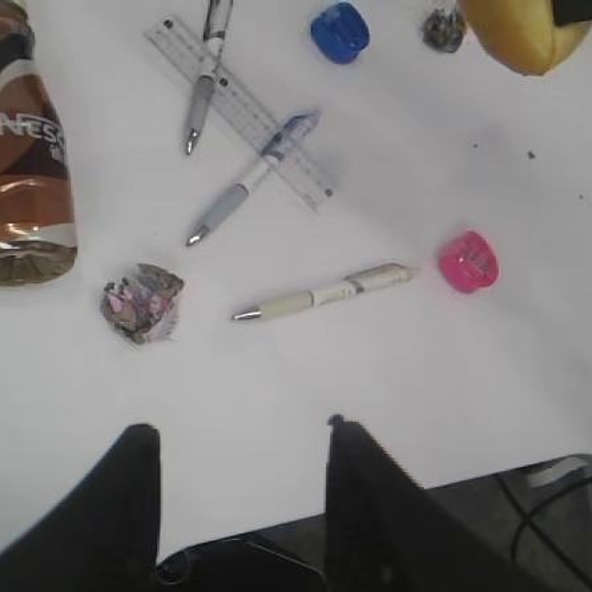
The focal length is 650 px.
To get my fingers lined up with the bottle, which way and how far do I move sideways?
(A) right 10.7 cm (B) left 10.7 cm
(B)
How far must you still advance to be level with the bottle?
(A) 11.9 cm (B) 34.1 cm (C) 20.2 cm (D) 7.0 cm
(C)
